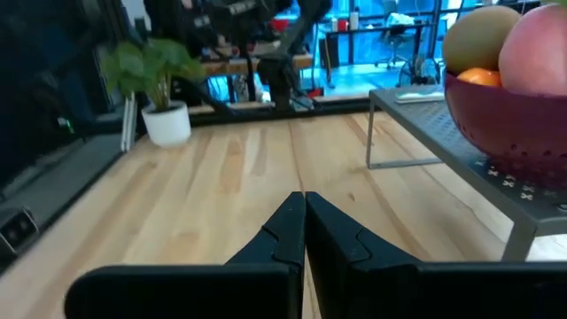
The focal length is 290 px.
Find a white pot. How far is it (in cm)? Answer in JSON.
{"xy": [168, 125], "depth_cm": 61.5}
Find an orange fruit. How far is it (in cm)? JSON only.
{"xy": [477, 75], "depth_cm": 19.2}
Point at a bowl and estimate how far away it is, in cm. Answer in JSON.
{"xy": [510, 123], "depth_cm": 16.9}
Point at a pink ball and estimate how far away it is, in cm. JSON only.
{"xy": [532, 62], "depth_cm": 15.4}
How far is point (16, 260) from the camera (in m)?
0.36
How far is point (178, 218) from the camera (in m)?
0.42
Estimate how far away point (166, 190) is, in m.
0.49
